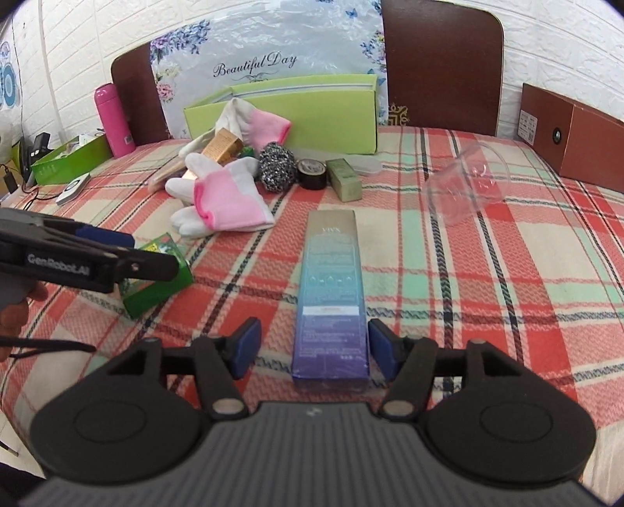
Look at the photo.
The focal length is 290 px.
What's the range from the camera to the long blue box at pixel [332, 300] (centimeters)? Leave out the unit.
16.6
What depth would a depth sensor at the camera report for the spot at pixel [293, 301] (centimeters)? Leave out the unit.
19.6
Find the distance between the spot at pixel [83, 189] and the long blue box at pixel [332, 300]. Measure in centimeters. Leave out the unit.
55.6
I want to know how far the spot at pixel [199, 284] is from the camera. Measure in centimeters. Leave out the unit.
21.5
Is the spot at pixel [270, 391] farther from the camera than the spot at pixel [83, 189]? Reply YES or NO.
NO.
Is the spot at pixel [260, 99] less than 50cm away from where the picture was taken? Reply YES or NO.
YES.
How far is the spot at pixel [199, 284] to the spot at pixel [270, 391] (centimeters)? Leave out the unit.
10.8
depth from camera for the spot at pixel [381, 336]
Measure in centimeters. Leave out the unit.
11.4
